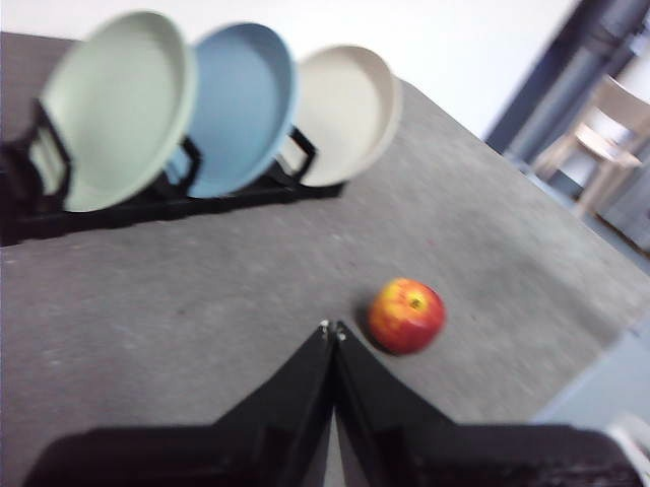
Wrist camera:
(1) Operator question: is the apple to the gripper's left in this view? Yes or no?
Solution: no
(2) i need the depth for the apple
Answer in a sentence.
Solution: The distance between the lens and the apple is 445 millimeters.
